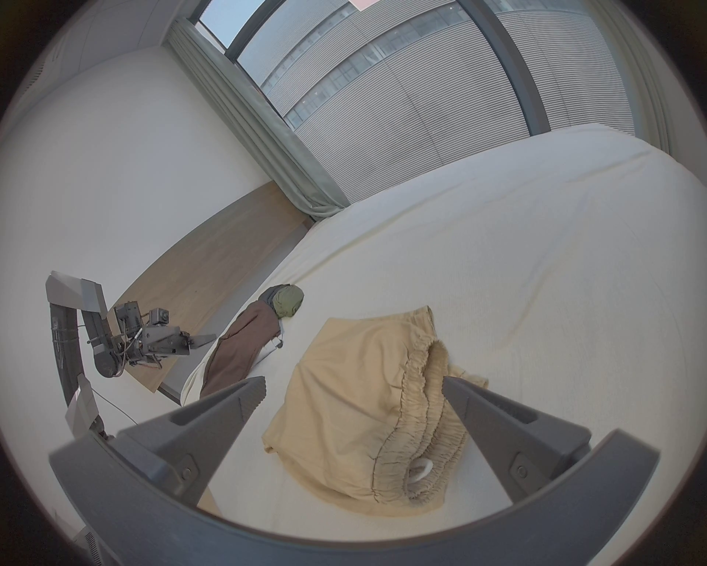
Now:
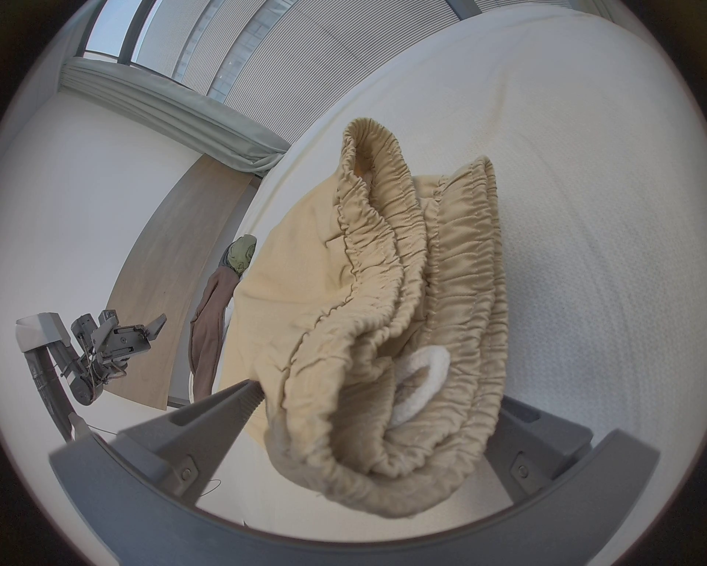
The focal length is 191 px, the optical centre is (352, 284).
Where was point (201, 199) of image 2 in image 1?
[257, 221]
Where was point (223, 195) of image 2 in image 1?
[277, 225]
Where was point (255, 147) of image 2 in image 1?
[319, 194]
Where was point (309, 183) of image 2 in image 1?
[369, 283]
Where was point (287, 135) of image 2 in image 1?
[349, 191]
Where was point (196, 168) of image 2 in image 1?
[261, 191]
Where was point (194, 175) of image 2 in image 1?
[258, 197]
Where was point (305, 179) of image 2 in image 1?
[365, 273]
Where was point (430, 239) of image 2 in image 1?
[442, 411]
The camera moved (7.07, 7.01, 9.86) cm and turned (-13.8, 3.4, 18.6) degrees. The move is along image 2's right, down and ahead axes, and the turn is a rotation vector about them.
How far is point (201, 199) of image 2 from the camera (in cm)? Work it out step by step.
Same point in image 1: (257, 221)
Lens distortion: too large to triangulate
Depth ≈ 86.8 cm
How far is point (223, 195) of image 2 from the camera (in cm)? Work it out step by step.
Same point in image 1: (277, 225)
Lens distortion: too large to triangulate
Depth ≈ 96.4 cm
